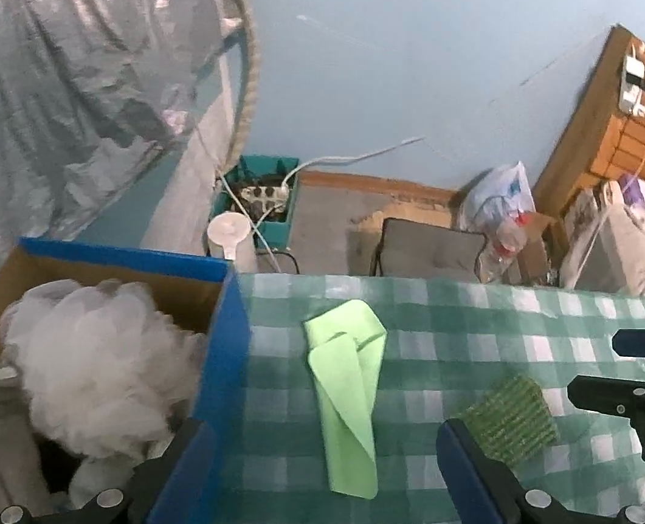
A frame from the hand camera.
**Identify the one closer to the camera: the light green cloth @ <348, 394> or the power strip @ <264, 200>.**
light green cloth

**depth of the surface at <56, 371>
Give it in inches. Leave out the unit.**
7.1

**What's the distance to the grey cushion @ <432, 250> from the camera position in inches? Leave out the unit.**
38.4

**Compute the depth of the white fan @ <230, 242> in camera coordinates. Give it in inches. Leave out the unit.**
38.5

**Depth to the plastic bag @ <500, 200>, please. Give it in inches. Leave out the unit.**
46.4

